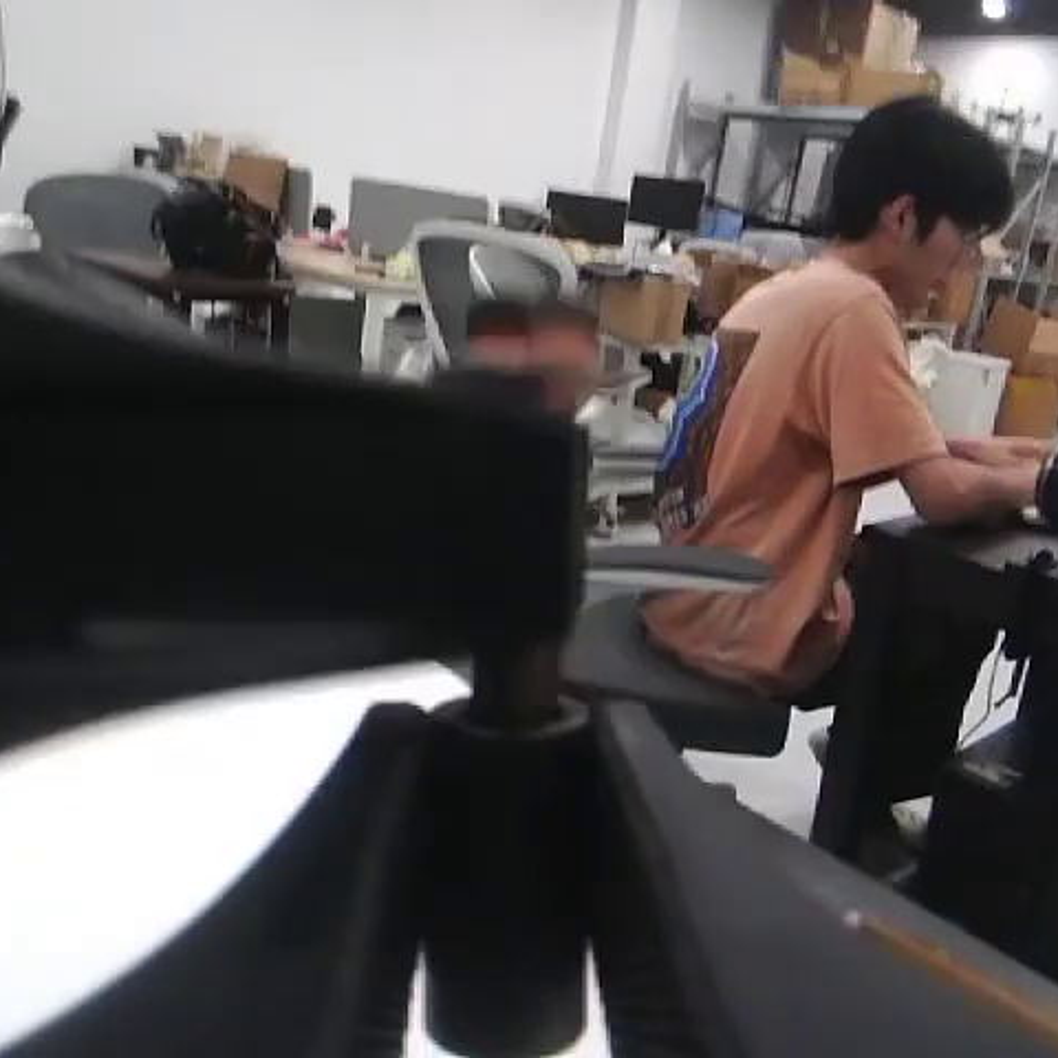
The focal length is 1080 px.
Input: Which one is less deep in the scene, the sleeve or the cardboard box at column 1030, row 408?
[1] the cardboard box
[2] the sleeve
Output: [2] the sleeve
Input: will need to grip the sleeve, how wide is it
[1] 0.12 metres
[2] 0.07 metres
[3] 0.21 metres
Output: [1] 0.12 metres
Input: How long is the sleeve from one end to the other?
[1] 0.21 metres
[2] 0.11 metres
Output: [1] 0.21 metres
